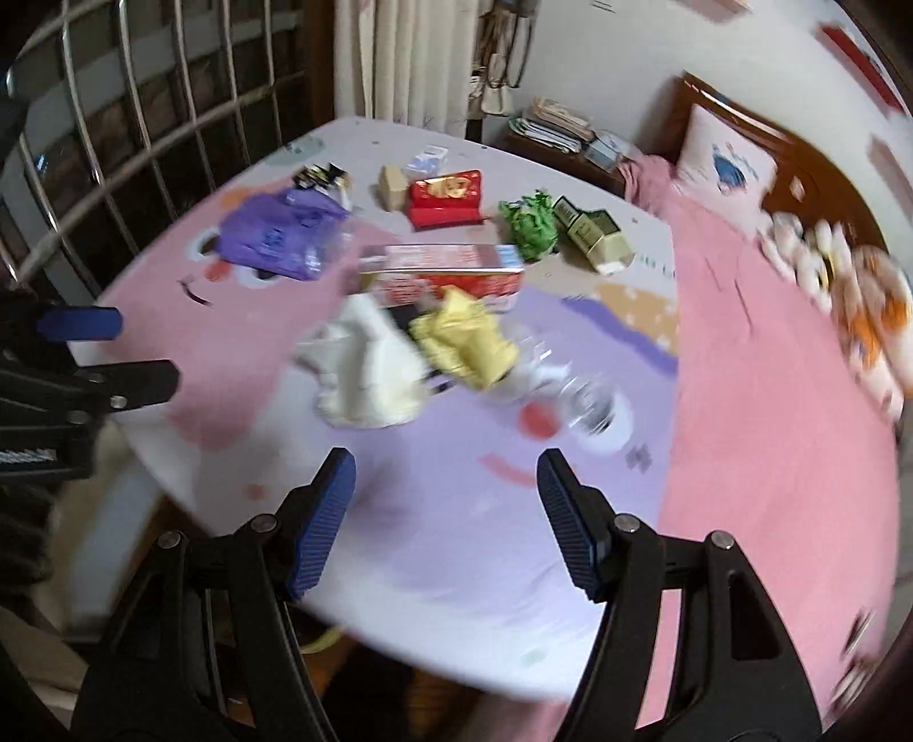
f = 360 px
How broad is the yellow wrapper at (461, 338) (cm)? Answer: 7.5
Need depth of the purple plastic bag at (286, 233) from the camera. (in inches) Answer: 13.2
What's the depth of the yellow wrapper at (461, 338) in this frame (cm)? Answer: 28.8
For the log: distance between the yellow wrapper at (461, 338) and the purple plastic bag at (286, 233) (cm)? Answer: 22.0
